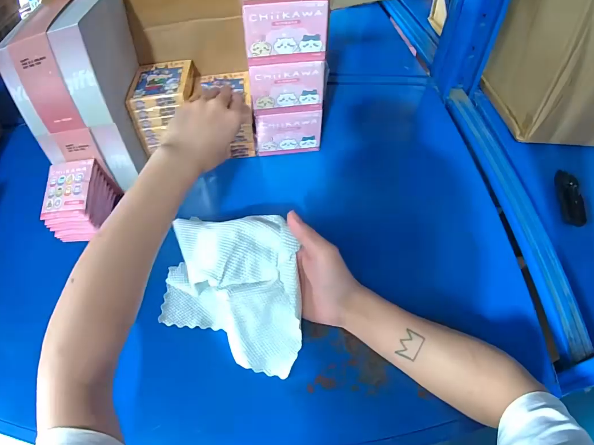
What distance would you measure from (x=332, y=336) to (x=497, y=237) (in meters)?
0.275

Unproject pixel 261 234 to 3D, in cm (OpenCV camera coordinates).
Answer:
(-3.9, 1.3, 38.2)

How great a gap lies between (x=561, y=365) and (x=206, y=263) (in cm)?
45.6

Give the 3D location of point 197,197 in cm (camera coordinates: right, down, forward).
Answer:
(-14.5, -3.5, 49.3)

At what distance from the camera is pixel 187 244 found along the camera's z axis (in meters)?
0.397

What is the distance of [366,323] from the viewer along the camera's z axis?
0.347m

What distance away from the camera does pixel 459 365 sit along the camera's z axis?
0.969 feet

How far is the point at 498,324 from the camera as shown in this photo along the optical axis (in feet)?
1.207

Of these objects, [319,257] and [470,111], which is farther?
[470,111]

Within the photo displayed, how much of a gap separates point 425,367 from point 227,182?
360mm

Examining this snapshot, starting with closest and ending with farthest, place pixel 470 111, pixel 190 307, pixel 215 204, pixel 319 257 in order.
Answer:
pixel 319 257
pixel 190 307
pixel 215 204
pixel 470 111

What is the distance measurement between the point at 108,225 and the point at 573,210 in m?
0.643

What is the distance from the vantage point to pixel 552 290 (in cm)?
38.3

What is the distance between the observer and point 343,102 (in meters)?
0.603

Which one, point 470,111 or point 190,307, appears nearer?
point 190,307

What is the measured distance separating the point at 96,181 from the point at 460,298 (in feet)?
1.589

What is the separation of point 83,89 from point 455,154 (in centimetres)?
54.3

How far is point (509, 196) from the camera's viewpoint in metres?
0.481

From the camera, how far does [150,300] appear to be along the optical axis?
1.273 feet

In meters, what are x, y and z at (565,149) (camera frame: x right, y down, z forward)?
(0.524, -0.140, 0.529)

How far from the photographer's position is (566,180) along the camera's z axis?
19.08 inches

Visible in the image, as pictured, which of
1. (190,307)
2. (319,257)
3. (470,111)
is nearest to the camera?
(319,257)
